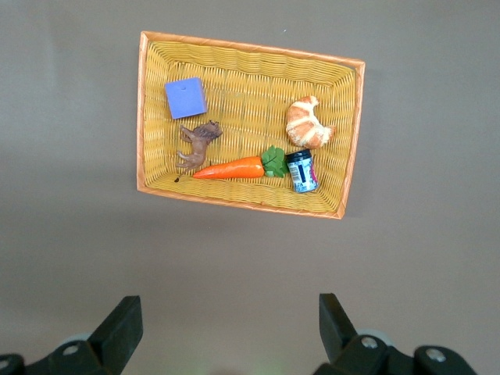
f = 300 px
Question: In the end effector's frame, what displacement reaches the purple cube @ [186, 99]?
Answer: 10.3 cm left; 17.4 cm up; 40.0 cm forward

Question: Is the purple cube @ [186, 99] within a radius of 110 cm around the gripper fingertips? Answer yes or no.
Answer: yes

